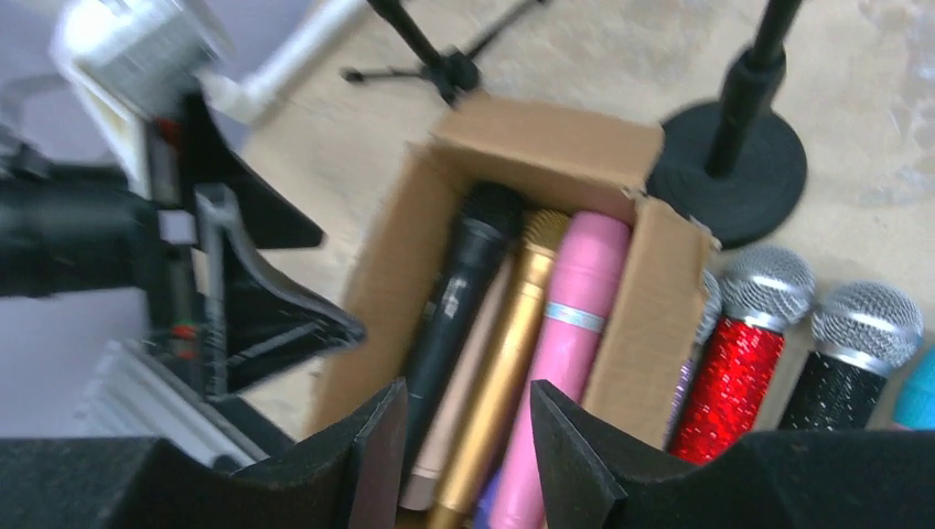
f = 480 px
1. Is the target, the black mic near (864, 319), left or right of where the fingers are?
right
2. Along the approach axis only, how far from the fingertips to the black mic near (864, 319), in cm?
8.9
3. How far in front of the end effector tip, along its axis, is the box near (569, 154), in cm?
14.1
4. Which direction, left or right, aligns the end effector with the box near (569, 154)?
right
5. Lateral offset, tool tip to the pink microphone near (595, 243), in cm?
7.5 to the right
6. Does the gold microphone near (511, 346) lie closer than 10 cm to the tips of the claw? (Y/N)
N
